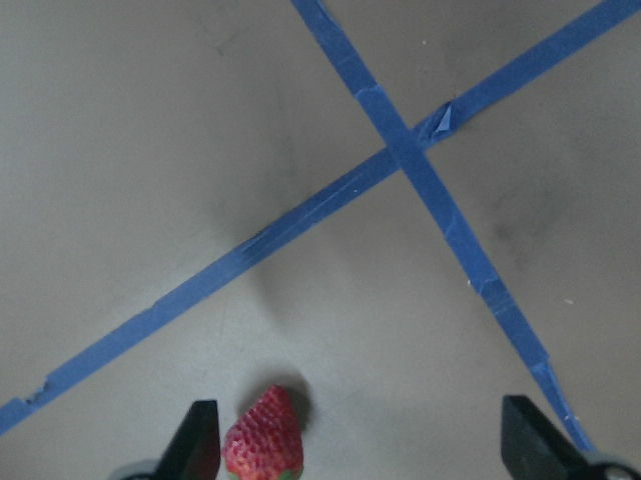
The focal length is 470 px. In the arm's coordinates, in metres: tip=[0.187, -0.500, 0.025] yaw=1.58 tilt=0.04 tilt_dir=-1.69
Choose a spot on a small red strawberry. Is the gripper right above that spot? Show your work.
Small red strawberry: at (263, 442)
Going straight down, the gripper lands at: (356, 377)
Offset right in the picture ~ -0.034 m
Offset up in the picture ~ -0.015 m
Picture right, in the arm's axes = (cos(yaw), sin(yaw)) = (cos(1.58), sin(1.58)) = (-0.009, 1.000)
Picture up, in the arm's axes = (-sin(yaw), cos(yaw)) = (-1.000, -0.009)
Move = offset right * picture right + offset up * picture up = -0.034 * (-0.009, 1.000) + (-0.015) * (-1.000, -0.009) = (0.015, -0.034) m
Target = tip + move = (0.187, -0.500) + (0.015, -0.034) = (0.202, -0.534) m
Distance to move = sqrt(0.015**2 + (-0.034)**2) = 0.037 m
Lined up (within 0.02 m)? 0.037 >= 0.02, so no
